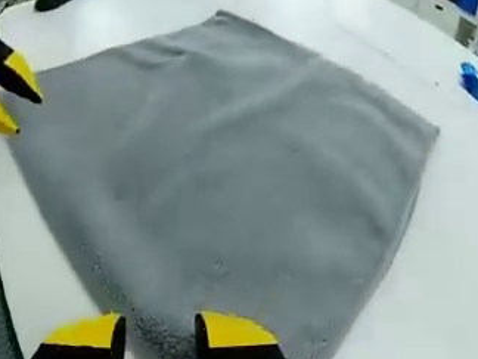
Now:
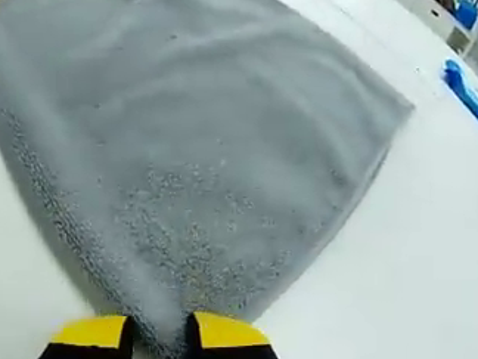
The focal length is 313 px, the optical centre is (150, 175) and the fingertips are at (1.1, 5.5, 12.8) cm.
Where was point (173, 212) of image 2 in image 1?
[229, 295]
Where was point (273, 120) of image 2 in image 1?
[310, 181]
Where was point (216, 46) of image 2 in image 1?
[246, 110]
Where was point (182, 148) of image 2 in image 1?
[229, 226]
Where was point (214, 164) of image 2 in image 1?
[261, 240]
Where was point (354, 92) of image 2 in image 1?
[381, 129]
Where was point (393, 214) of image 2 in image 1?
[430, 249]
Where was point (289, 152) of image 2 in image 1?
[329, 212]
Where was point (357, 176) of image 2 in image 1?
[395, 222]
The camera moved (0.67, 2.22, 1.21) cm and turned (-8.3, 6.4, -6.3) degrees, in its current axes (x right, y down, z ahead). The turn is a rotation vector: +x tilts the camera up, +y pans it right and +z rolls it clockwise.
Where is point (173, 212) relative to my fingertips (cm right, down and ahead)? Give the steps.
Match in image 1: (229, 295)
Lens distortion: too large to triangulate
Estimated depth ~ 15.0 cm
Right of the camera = (x - centre x) * depth / focal length = (173 - 150) * 15.0 / 313 = 1.1 cm
Down from the camera = (y - centre y) * depth / focal length = (212 - 175) * 15.0 / 313 = 1.8 cm
From the fingertips = (right, down, depth) - fingertips = (1.1, 1.8, 15.0) - (1.1, 5.5, 12.8) = (0.0, -3.7, 2.2) cm
Between the fingers? no
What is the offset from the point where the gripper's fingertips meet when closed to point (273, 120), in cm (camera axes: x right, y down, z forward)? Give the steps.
Match in image 1: (310, 181)
Lens distortion: too large to triangulate
Estimated depth ~ 19.6 cm
Right of the camera ~ 8.2 cm
Down from the camera ~ -3.7 cm
From the fingertips = (right, down, depth) - fingertips = (8.2, -3.7, 19.6) - (1.1, 5.5, 12.8) = (7.1, -9.2, 6.8) cm
Between the fingers? no
